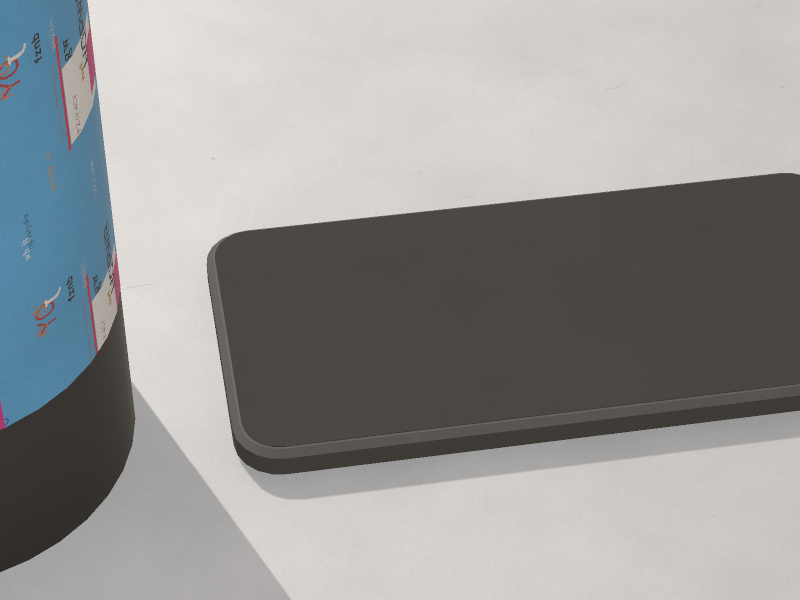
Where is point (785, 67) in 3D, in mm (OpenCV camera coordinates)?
(103, -62, 544)

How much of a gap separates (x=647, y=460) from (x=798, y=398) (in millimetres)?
37

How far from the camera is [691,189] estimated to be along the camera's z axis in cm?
49.4

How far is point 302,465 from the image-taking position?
17.09 inches

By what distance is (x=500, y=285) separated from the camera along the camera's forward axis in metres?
0.469

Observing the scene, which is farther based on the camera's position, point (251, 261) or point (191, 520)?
point (251, 261)

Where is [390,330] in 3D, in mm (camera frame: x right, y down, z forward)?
(-2, 7, 458)

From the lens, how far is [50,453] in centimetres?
40.6

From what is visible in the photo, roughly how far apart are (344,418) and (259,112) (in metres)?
0.119

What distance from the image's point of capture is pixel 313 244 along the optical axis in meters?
0.478

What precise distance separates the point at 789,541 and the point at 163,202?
0.576 ft

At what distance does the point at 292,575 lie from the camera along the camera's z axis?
417 millimetres

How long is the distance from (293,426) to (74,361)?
0.189 ft

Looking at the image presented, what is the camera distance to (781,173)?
499 millimetres

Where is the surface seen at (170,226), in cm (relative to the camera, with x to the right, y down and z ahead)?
(-5.6, -1.8, 49.5)

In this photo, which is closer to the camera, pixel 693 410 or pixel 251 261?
pixel 693 410

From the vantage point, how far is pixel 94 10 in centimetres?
56.0

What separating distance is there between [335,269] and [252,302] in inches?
0.86

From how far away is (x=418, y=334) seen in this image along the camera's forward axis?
0.457 meters

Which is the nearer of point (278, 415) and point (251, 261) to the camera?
point (278, 415)

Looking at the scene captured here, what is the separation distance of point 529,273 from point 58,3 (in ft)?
0.513
